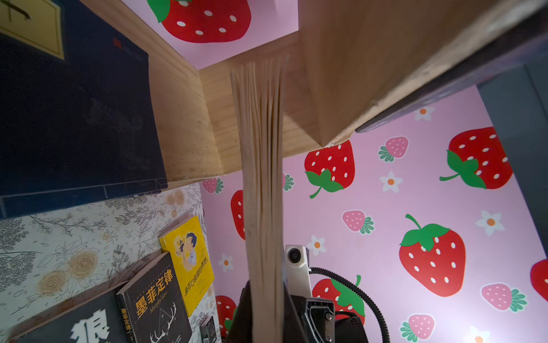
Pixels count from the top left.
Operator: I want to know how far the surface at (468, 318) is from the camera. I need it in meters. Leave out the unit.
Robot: 0.515
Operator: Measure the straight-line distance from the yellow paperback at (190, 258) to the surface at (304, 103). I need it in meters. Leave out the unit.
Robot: 0.470
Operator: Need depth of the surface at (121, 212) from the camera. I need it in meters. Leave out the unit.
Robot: 0.386
